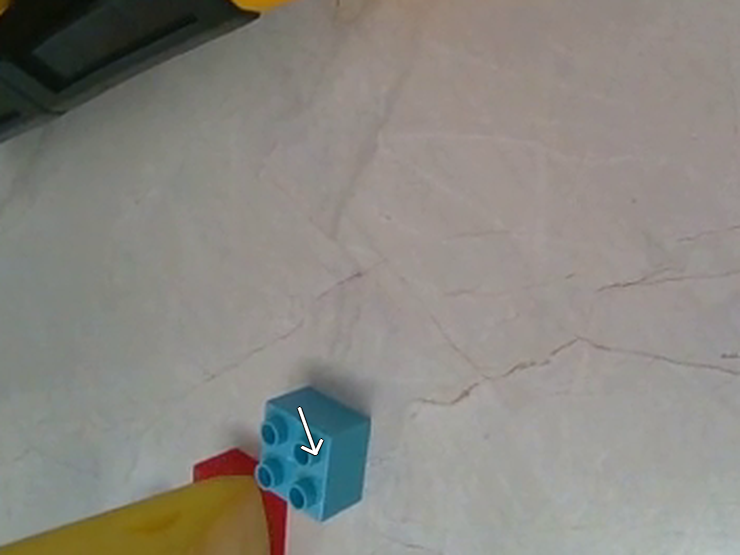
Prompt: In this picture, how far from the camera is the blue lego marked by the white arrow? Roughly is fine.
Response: Looks like 26 centimeters.

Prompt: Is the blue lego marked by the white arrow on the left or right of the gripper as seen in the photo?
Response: Left, as far as I can tell.

